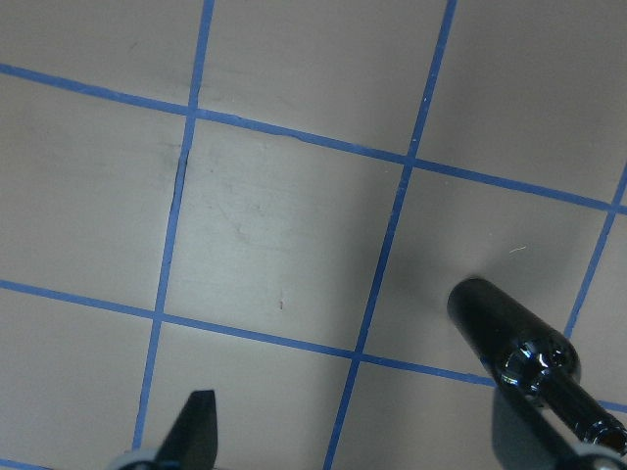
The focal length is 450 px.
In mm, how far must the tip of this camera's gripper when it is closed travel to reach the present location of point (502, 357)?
277

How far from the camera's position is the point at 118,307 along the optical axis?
529 millimetres

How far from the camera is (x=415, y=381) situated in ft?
1.827

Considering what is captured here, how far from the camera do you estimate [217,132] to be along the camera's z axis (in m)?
0.488

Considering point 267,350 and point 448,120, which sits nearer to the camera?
point 448,120

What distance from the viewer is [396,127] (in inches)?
19.33

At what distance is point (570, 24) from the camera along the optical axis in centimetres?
47.1

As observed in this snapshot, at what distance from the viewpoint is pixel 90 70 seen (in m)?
0.472

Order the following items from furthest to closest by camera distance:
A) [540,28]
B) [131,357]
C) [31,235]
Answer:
[131,357]
[31,235]
[540,28]

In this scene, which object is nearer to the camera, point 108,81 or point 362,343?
point 108,81

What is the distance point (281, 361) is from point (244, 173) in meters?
0.229

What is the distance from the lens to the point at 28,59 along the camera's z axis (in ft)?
1.537

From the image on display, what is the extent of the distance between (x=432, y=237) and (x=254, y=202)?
0.206 metres

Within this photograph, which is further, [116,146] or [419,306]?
[419,306]

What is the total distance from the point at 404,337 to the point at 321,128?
264mm

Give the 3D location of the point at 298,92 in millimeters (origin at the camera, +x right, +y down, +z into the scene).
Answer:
(-21, -151, 481)

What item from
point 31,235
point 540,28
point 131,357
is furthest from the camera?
point 131,357

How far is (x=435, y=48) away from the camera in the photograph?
1.555 feet

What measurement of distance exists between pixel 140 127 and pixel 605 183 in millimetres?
518

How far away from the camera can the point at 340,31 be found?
46.9 cm

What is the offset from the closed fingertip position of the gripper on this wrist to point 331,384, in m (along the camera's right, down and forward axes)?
(0.005, 0.126, 0.395)

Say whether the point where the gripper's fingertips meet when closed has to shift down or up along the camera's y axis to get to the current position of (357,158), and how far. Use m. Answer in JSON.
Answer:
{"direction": "up", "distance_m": 0.142}

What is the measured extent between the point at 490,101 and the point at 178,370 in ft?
1.551

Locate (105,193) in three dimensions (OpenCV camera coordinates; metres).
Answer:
(-0.235, -0.045, 0.500)

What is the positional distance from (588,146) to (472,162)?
129 millimetres

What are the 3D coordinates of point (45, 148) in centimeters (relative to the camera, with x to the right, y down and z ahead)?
(-29.4, -9.3, 48.9)

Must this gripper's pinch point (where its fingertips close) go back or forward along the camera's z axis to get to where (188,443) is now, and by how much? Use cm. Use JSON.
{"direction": "back", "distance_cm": 4.5}
